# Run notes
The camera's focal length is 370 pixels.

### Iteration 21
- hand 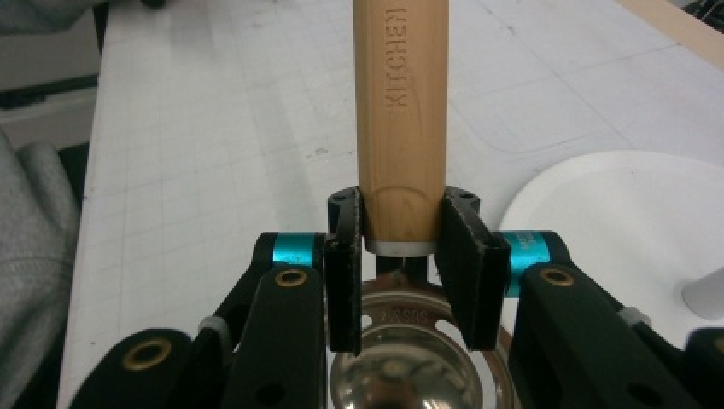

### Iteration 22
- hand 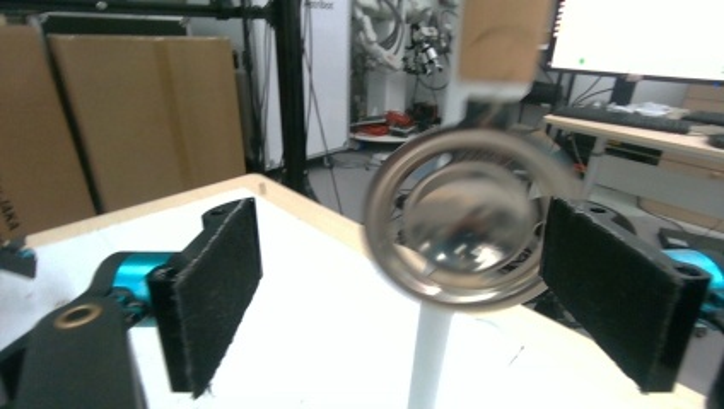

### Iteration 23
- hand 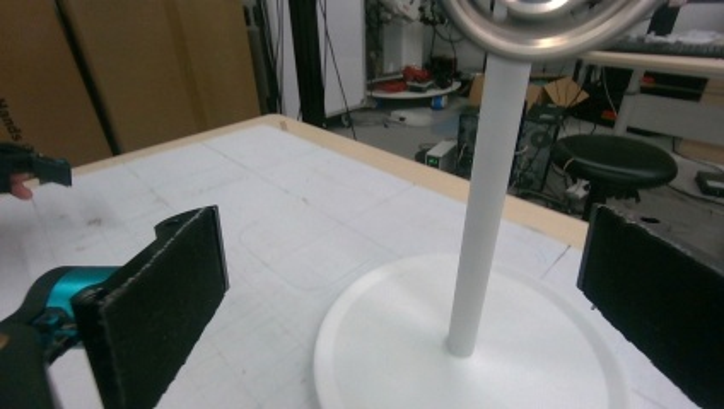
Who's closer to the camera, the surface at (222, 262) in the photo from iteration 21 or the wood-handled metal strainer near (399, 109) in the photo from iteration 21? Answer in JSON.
{"value": "wood-handled metal strainer near (399, 109) in the photo from iteration 21"}
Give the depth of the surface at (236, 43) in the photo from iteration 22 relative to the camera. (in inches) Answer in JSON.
{"value_in": 80.8}
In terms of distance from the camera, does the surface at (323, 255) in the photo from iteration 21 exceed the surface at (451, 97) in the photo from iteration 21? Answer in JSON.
{"value": false}
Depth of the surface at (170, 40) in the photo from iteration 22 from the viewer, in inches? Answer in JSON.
{"value_in": 68.0}
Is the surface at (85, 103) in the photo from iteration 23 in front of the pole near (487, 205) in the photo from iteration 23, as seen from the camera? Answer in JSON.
{"value": false}
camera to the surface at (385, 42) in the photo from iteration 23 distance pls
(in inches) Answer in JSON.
{"value_in": 107.8}
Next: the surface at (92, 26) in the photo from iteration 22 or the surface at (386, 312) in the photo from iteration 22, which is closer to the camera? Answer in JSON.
{"value": "surface at (386, 312) in the photo from iteration 22"}
